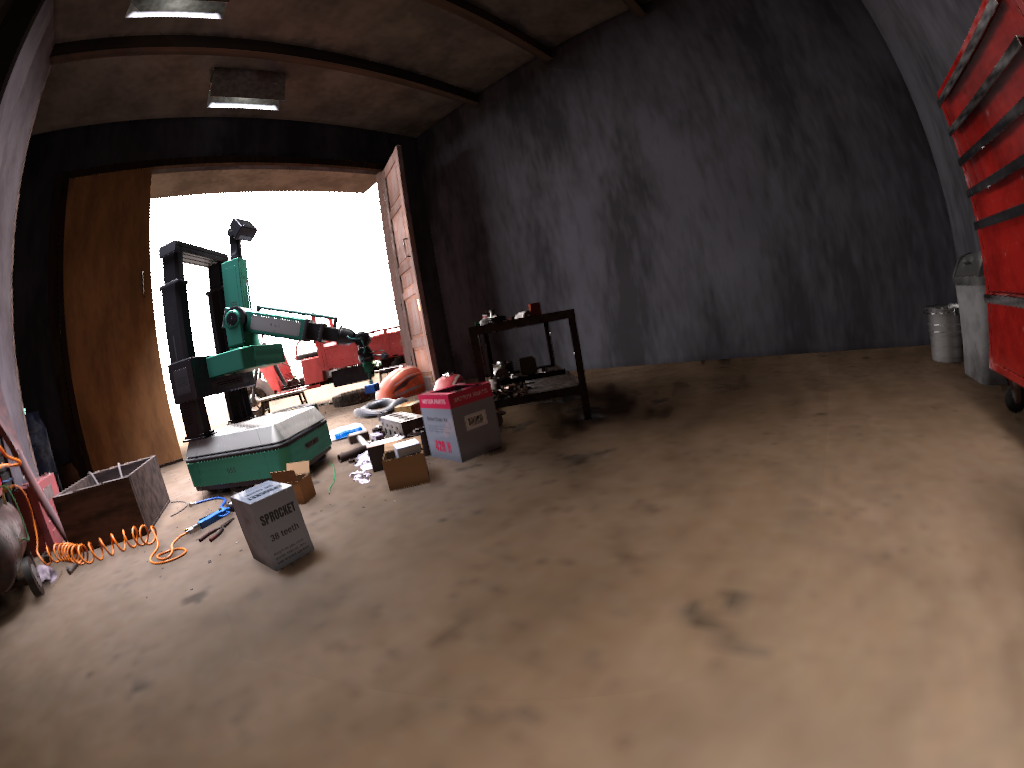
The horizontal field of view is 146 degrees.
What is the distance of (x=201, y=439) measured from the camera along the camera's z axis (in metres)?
1.312

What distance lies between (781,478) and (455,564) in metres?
0.723

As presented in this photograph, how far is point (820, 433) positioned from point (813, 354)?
146.4cm

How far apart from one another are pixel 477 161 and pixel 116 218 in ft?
10.406

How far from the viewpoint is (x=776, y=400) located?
130.1 centimetres

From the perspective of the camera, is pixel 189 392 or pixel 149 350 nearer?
pixel 189 392

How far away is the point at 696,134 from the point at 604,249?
1105mm

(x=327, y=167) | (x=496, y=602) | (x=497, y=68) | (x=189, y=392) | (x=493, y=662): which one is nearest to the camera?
(x=493, y=662)

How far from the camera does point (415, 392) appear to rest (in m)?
3.467

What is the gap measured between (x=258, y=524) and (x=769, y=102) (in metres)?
3.194

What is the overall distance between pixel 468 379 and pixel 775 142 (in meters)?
3.408

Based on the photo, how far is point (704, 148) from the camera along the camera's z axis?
7.021 ft

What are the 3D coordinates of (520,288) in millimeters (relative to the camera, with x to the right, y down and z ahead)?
(74, -828, 3428)

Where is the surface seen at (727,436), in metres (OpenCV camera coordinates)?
(0.645, 0.157, 1.083)

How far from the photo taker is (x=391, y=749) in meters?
0.303

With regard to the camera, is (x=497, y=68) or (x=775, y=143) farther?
(x=497, y=68)

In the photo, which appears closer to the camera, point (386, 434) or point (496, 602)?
point (496, 602)

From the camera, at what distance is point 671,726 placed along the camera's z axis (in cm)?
28.6

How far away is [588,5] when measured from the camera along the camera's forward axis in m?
2.030

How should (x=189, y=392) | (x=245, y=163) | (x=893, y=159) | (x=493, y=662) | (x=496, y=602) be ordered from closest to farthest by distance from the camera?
(x=493, y=662)
(x=496, y=602)
(x=189, y=392)
(x=893, y=159)
(x=245, y=163)

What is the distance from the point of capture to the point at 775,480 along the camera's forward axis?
745mm

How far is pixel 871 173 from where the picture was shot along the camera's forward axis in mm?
1470

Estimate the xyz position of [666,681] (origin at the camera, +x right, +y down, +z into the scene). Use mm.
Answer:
(177, 342, 351)
